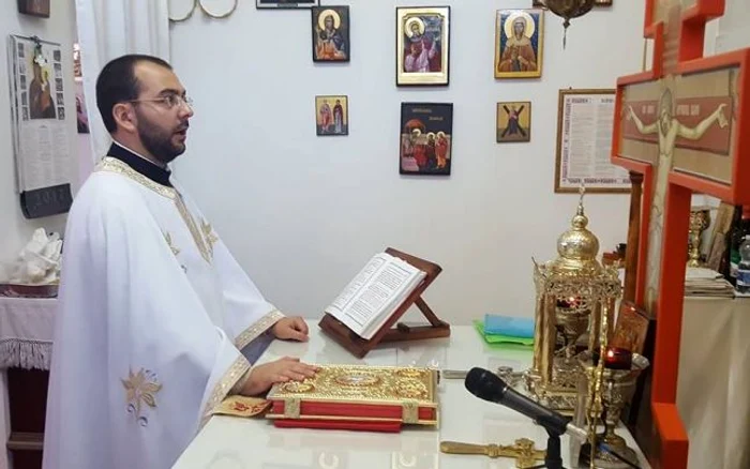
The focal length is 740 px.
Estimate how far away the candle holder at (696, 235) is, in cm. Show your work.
Edge pixels: (700, 206), (697, 266)
True span across the line of sight ≈ 18.2 cm
Apparent span = √((700 - 697)² + (266 - 206)²) = 60 px
Distance from the camera = focal length × true span / apparent span = 740 × 18.2 / 60 = 224.5 cm
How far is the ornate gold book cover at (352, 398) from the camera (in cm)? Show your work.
Edge pixels: (266, 395), (439, 399)
True span across the line of sight ≈ 36.1 cm
Apparent span = √((439 - 266)² + (399 - 395)²) = 173 px
Distance from the camera = focal length × true span / apparent span = 740 × 36.1 / 173 = 154.4 cm
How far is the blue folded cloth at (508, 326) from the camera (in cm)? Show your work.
Edge pixels: (482, 323), (534, 329)
True span across the line of sight ≈ 14.7 cm
Apparent span = √((534 - 482)² + (329 - 323)²) = 52 px
Distance from the camera = focal length × true span / apparent span = 740 × 14.7 / 52 = 209.2 cm
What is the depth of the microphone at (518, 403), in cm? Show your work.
Edge pixels: (466, 375), (587, 436)
True span across the line of sight ≈ 20.1 cm
Apparent span = √((587 - 466)² + (436 - 375)²) = 136 px
Distance from the camera = focal length × true span / apparent span = 740 × 20.1 / 136 = 109.4 cm
